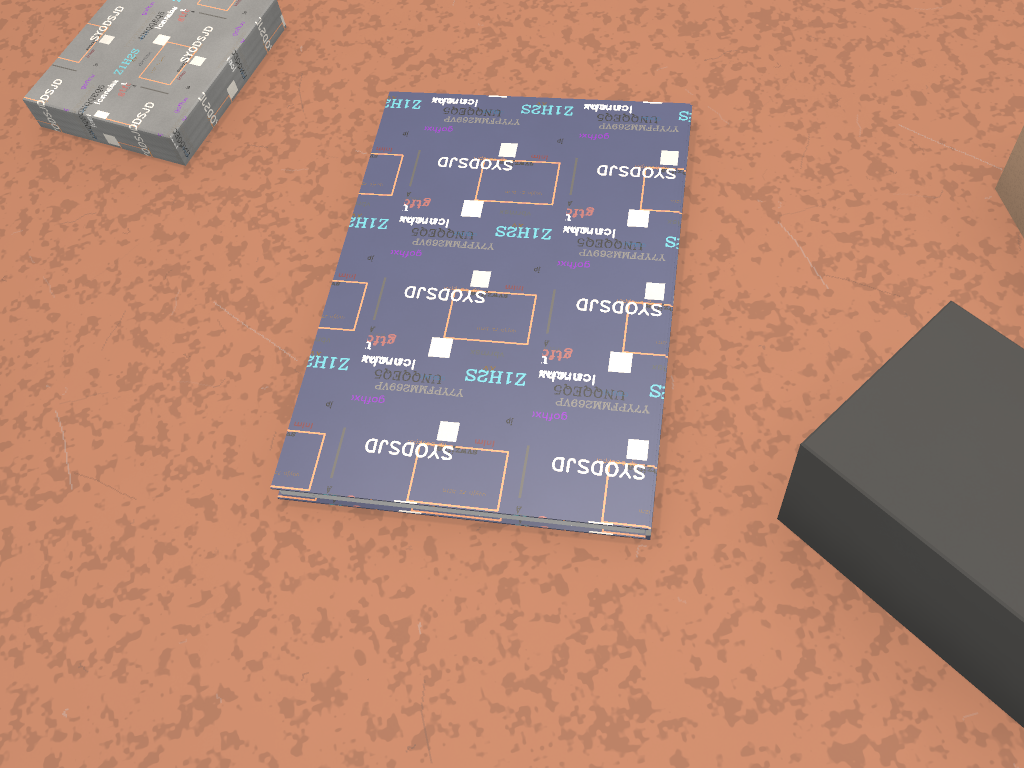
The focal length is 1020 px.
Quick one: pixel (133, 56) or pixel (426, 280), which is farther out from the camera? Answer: Pixel (133, 56).
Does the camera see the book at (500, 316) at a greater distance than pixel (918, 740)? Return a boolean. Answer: True
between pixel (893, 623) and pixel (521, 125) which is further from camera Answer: Pixel (521, 125).
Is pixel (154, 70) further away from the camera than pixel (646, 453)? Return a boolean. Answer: True
